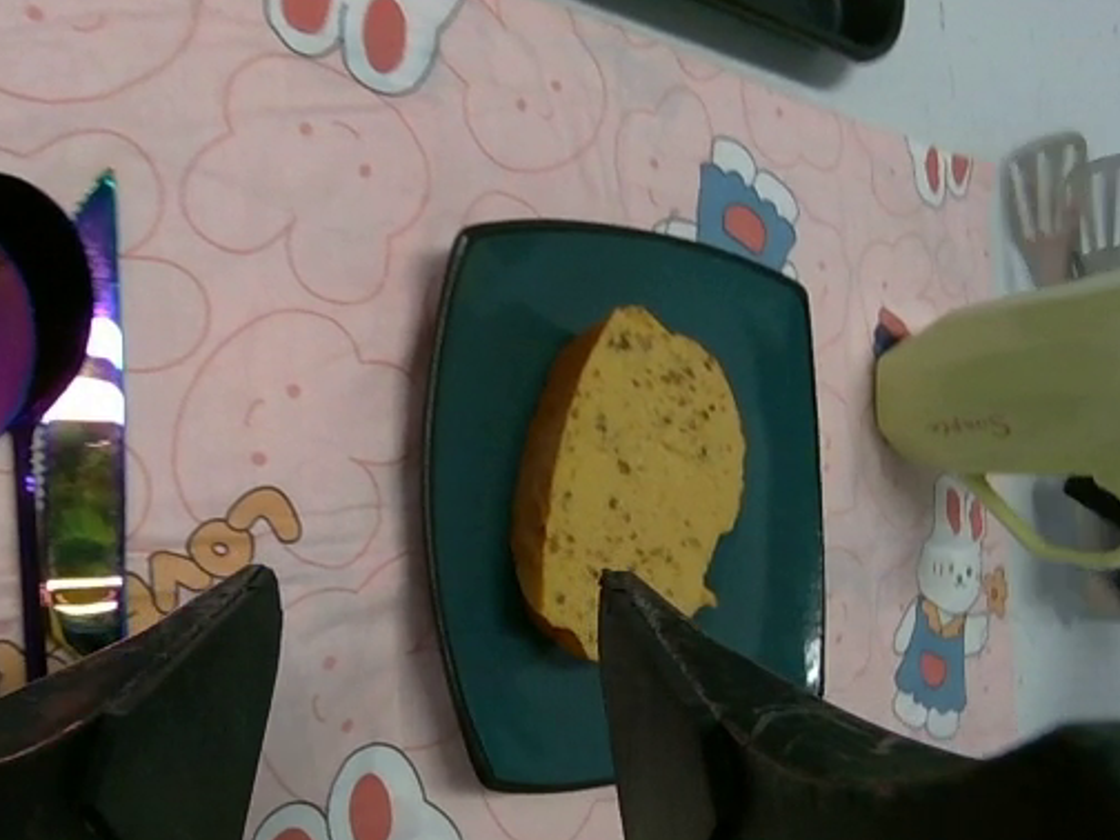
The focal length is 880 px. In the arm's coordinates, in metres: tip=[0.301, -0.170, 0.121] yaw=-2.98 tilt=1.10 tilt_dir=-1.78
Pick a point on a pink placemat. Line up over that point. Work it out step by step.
Pink placemat: at (303, 116)
Going straight down, the gripper lands at: (222, 583)
Gap right in the image: about 0.017 m
Gap up in the image: about 0.135 m
Image right, in the arm's axes = (cos(yaw), sin(yaw)) = (cos(-2.98), sin(-2.98)) = (-0.987, -0.161)
Image up, in the arm's axes = (-sin(yaw), cos(yaw)) = (0.161, -0.987)
Move = gap right * image right + gap up * image up = 0.017 * (-0.987, -0.161) + 0.135 * (0.161, -0.987) = (0.005, -0.136) m
New position = tip + move = (0.301, -0.170) + (0.005, -0.136) = (0.306, -0.306) m
Length of the move = sqrt(0.005^2 + (-0.136)^2) = 0.136 m
Lined up to begin with (within 0.02 m)? 0.136 >= 0.02, so no
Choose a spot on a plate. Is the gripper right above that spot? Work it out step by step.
Plate: at (532, 283)
Going straight down, the gripper lands at: (222, 583)
Gap right in the image: about 0.087 m
Gap up in the image: about 0.093 m
Image right, in the arm's axes = (cos(yaw), sin(yaw)) = (cos(-2.98), sin(-2.98)) = (-0.987, -0.161)
Image up, in the arm's axes = (-sin(yaw), cos(yaw)) = (0.161, -0.987)
Move = gap right * image right + gap up * image up = 0.087 * (-0.987, -0.161) + 0.093 * (0.161, -0.987) = (-0.071, -0.106) m
New position = tip + move = (0.301, -0.170) + (-0.071, -0.106) = (0.230, -0.276) m
Length of the move = sqrt((-0.071)^2 + (-0.106)^2) = 0.128 m
Lined up (within 0.02 m)? 0.128 >= 0.02, so no
